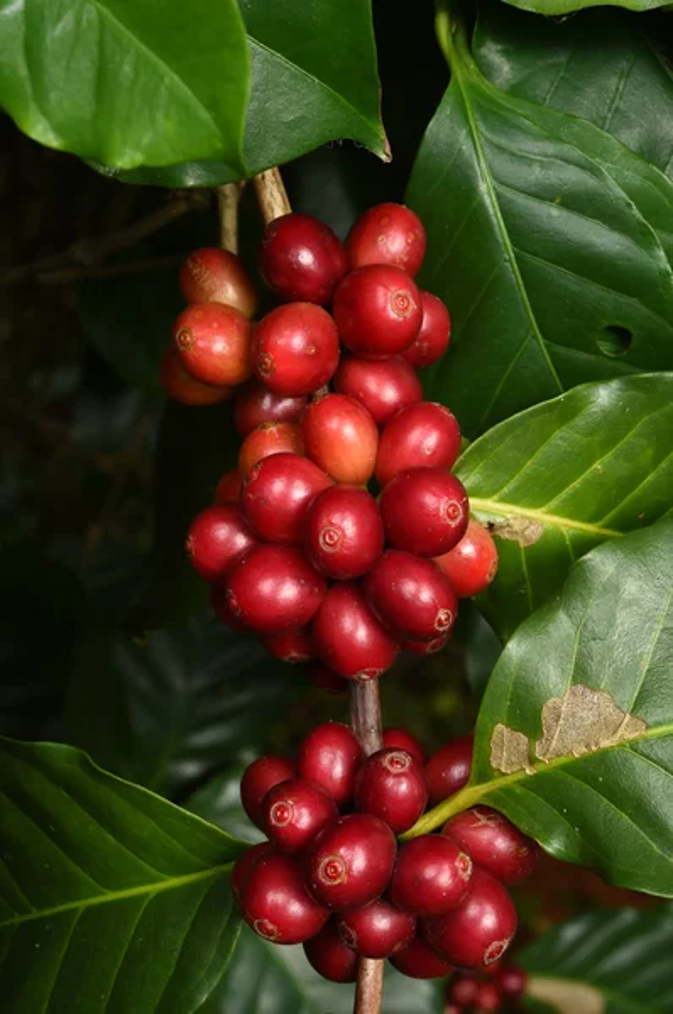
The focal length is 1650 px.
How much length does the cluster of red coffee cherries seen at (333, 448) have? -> about 7.2 centimeters
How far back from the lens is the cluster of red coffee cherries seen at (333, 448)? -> about 25.2 centimeters
